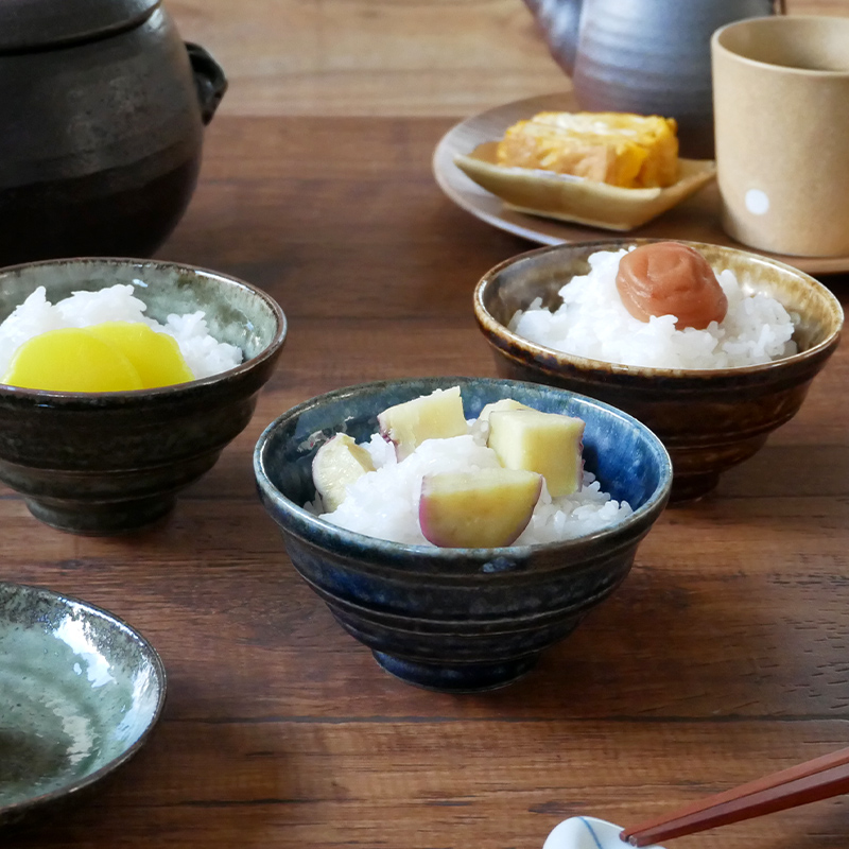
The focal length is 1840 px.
The rolled egg omelet nearer to the lens than the yellow pickled radish @ (145, 351)? Yes or no? No
Can you tell me which is farther away, the bowl foot ring @ (456, 673) or the point at (762, 38)? The point at (762, 38)
how far away is the cooked white rice @ (401, 492) from the point at (781, 150)
[centimeters] No need to be exact. About 32 centimeters
quick q: the cooked white rice @ (401, 492) under 70 centimeters from the cam? Yes or no? Yes
Verify: the point at (781, 150) has smaller depth from the camera than the point at (416, 508). Yes or no? No
i need the depth for the point at (94, 429)
[centimeters] No need to be exact. About 56 centimeters
dist the rolled egg omelet @ (595, 146) to the yellow pickled radish @ (145, 351)? [centimeters] No need to be exact. About 28 centimeters
